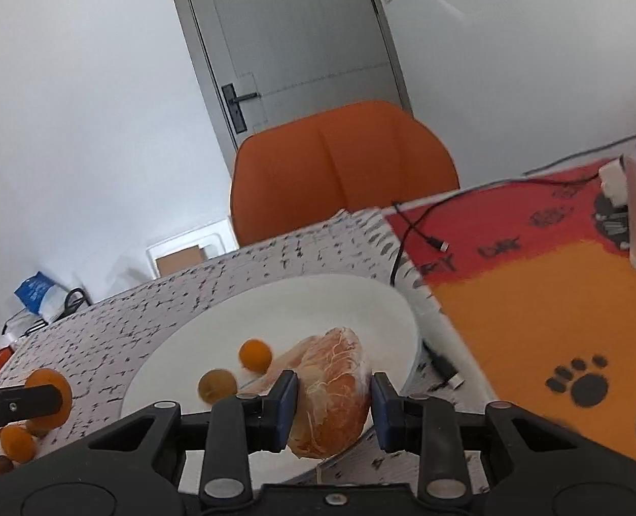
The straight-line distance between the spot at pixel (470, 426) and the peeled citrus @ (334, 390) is 5.2 centimetres.
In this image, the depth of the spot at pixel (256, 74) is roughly 153.9 centimetres.
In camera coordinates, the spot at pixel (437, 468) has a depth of 5.9 centimetres.
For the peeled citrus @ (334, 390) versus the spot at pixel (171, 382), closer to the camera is the peeled citrus @ (334, 390).
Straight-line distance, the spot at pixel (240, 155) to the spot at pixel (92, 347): 50.0 centimetres.
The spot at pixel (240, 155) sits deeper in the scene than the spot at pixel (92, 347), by 36.2 centimetres.
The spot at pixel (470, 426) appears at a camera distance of 8.1 centimetres.
